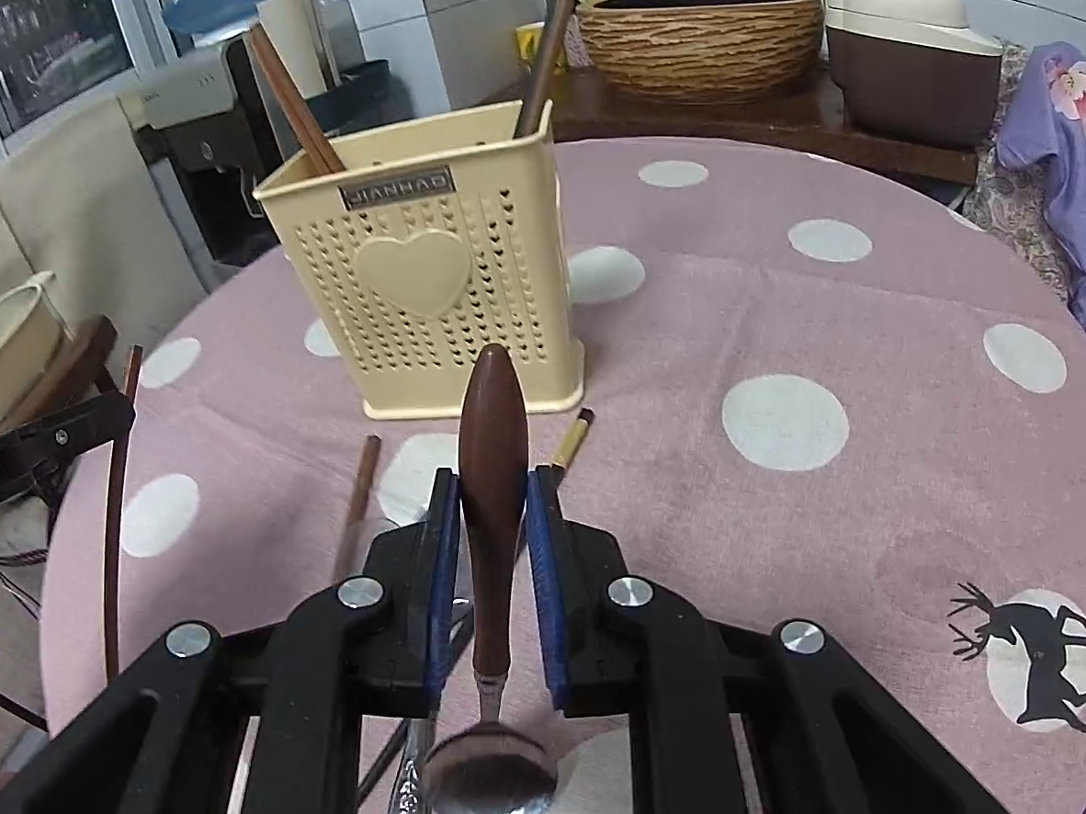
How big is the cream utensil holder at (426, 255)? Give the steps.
True size: about 16.7 cm
Edge pixels: (398, 124), (438, 417)
Size in pixels = sqrt((438 - 398)^2 + (417 - 124)^2) = 296 px
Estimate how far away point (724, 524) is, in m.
0.228
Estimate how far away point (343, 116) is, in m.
0.783
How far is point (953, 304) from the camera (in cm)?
28.9
